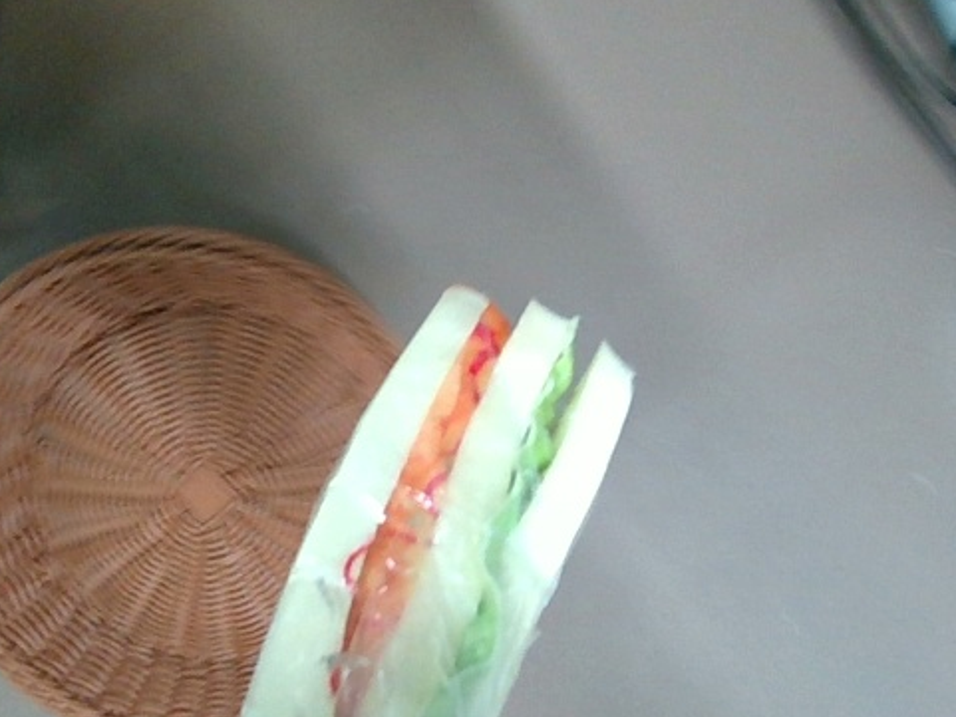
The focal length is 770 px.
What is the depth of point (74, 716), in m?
0.436
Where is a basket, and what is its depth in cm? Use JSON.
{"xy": [142, 410], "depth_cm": 44.5}
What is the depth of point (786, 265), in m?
0.451
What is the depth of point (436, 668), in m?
0.113
